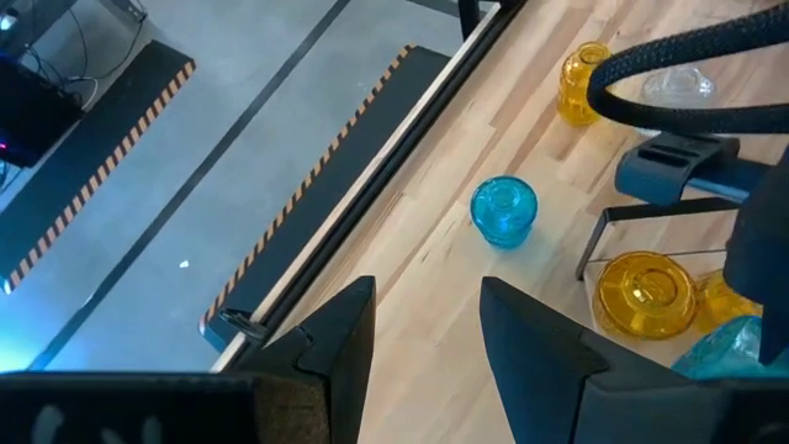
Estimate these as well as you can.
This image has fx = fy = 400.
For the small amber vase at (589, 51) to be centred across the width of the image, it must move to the left.
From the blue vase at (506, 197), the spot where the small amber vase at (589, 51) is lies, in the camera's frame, 10.3 cm right, 16.7 cm up and 3.0 cm forward.
